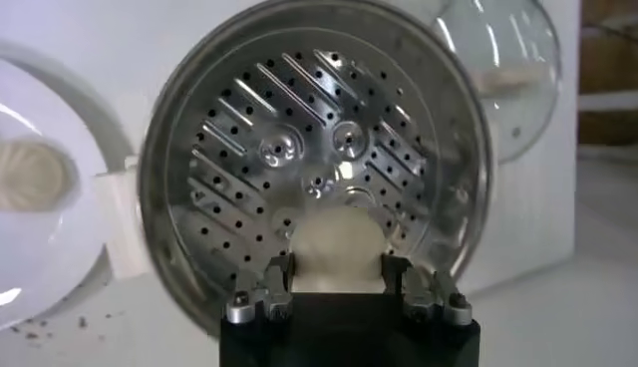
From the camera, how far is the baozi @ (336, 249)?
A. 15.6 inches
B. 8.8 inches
B

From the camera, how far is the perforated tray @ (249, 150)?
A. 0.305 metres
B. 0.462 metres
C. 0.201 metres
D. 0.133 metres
A

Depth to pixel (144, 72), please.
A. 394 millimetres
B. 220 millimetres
A

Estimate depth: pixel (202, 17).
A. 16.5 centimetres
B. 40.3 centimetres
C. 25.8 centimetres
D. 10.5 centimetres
B

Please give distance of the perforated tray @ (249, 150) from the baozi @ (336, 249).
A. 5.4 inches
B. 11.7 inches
A

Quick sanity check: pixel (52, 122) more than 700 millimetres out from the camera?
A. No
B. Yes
A

